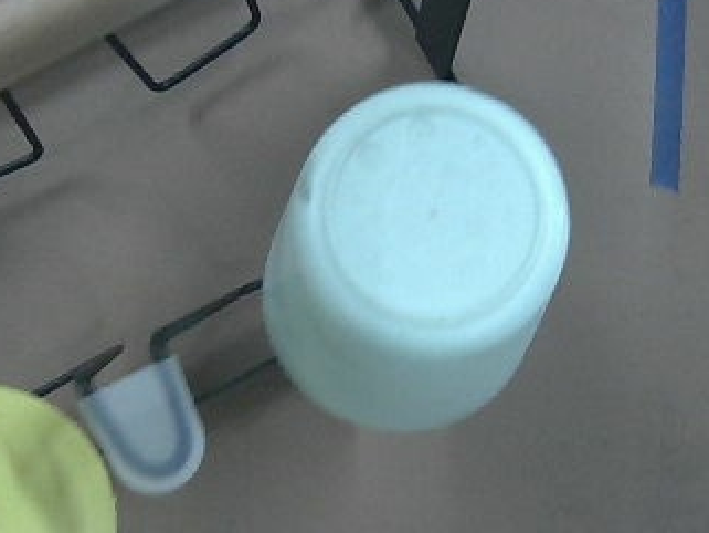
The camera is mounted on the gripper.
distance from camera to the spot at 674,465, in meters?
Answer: around 0.361 meters
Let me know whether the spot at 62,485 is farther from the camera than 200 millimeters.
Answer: yes
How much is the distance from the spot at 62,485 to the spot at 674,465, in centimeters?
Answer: around 21.5 centimeters
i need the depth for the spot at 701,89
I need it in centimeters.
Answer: around 37.3 centimeters
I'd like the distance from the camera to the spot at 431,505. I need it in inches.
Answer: around 14.1 inches
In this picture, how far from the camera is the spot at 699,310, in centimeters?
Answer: around 36.6 centimeters
